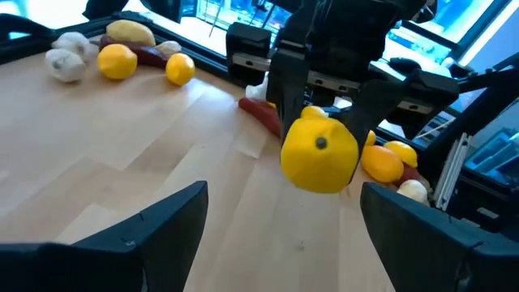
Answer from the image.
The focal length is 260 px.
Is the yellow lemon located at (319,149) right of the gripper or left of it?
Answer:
Right
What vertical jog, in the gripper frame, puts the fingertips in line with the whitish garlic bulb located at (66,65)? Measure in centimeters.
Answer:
Up by 4.1 centimeters
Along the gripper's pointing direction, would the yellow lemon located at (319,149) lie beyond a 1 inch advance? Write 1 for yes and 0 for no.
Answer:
1
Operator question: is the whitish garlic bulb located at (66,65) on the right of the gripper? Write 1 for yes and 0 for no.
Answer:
0
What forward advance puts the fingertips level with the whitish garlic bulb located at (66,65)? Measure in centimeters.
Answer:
About 28.4 centimeters
